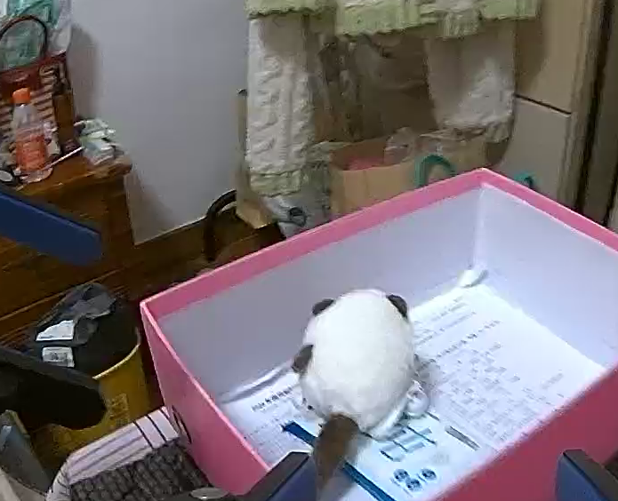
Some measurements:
Operator: depth of point (411, 254)
In centimetres, please. Format: JSON
Robot: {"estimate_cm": 49.7}
Operator: Camera distance of point (179, 75) in centimetres? Format: JSON
Robot: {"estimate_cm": 163.4}
Operator: Give the depth of point (45, 393) relative to the camera. In centimetres, please. Format: JSON
Robot: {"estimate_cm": 17.4}
Operator: What's the distance to point (419, 448) from the camera position in centimetres? Format: JSON
Robot: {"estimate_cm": 38.4}
